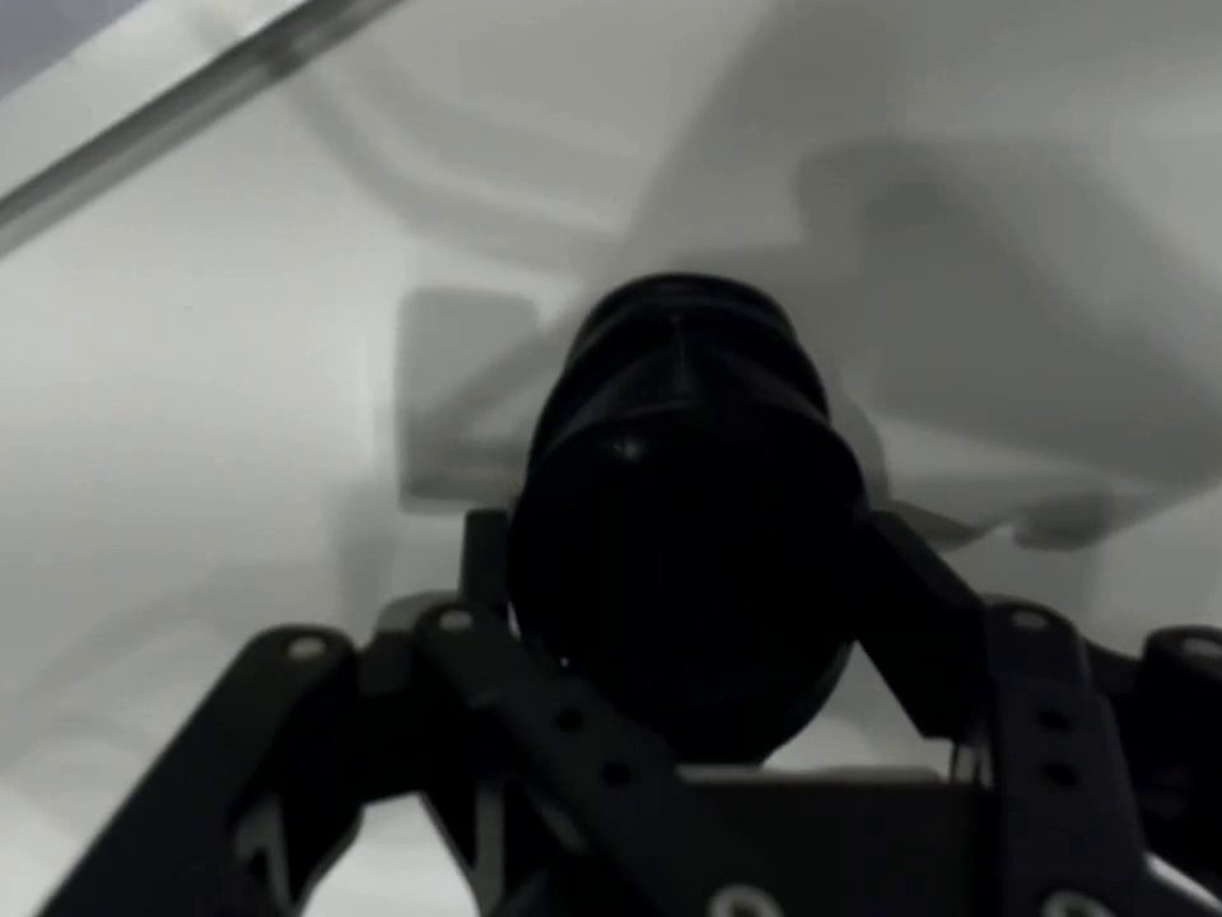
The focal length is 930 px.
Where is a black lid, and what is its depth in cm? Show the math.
Pixel: (691, 470)
Edge pixels: (521, 493), (852, 540)
Span in pixels = sqrt((852 - 521)**2 + (540 - 493)**2) = 334 px
True span ~ 5.0 cm
Distance = focal length * true span / span in pixels = 930 * 5.0 / 334 = 13.9 cm
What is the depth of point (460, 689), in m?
0.11
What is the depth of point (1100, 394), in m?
0.16
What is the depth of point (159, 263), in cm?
16.5
